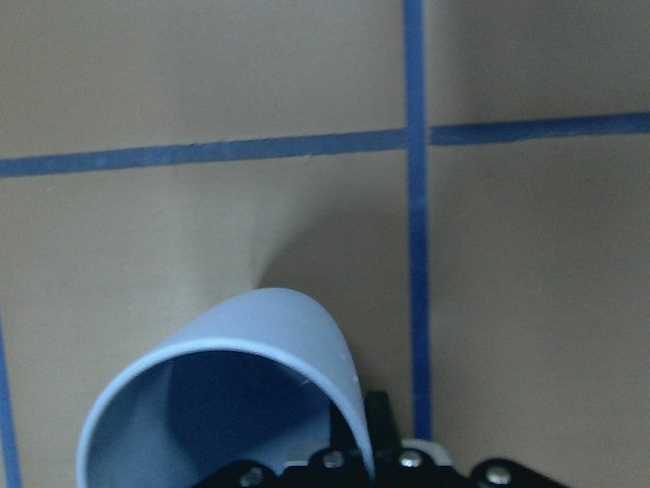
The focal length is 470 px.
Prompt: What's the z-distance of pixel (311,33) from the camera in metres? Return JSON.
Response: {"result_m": 0.235}

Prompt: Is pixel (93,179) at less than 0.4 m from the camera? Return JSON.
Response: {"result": true}

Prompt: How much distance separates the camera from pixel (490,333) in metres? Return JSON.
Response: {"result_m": 0.247}

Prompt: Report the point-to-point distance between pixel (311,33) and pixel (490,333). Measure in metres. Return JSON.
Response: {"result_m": 0.179}

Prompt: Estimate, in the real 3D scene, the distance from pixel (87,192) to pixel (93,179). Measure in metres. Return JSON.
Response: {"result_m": 0.008}

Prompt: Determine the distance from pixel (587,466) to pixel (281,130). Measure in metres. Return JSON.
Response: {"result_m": 0.242}

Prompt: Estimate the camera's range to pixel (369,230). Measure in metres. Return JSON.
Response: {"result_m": 0.244}

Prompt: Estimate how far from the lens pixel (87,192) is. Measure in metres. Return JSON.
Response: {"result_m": 0.251}

